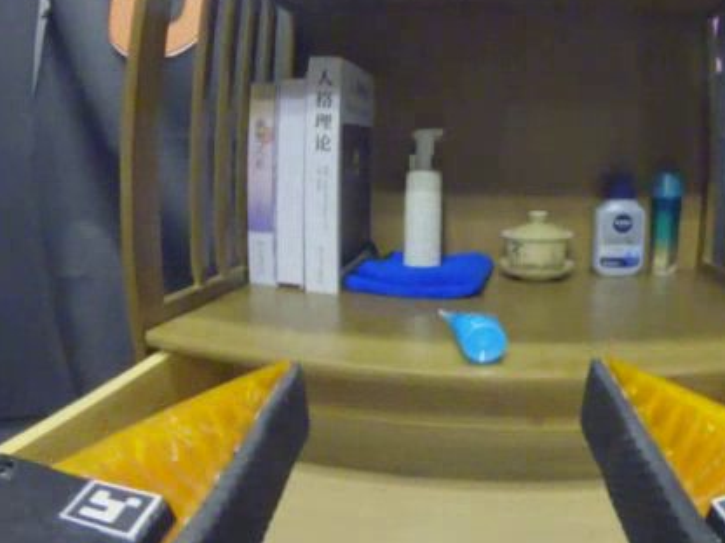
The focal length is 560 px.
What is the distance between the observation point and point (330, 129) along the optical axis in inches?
21.03

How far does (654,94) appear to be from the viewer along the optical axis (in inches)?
22.94

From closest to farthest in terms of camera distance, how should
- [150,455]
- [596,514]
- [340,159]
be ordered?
[150,455]
[596,514]
[340,159]

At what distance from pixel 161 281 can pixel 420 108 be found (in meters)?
0.397

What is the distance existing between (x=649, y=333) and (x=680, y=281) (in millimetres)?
202

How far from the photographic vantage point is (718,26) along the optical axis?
1.638 feet

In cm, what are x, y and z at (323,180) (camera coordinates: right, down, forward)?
(-4.0, -10.2, 55.0)

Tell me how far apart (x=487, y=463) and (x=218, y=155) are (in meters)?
0.403

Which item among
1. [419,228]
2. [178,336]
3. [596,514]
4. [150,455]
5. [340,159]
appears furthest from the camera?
[419,228]

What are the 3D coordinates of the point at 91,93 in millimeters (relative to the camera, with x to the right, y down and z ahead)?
(-580, -380, 1014)

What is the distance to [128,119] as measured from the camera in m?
0.381

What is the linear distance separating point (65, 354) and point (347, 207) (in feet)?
3.363

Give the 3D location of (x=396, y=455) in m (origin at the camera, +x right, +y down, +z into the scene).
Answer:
(0.022, 0.184, 0.461)

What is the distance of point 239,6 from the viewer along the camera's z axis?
49.9 cm

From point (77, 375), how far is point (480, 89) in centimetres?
119.9

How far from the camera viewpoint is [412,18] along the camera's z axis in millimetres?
623

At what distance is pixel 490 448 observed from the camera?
1.515 feet

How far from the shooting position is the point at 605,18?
22.38 inches

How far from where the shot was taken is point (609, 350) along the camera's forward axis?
1.295 feet

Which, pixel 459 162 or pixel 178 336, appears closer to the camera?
pixel 178 336

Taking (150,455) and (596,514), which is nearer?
(150,455)

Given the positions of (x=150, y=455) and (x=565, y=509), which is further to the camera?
(x=565, y=509)

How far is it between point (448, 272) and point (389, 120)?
0.785 ft
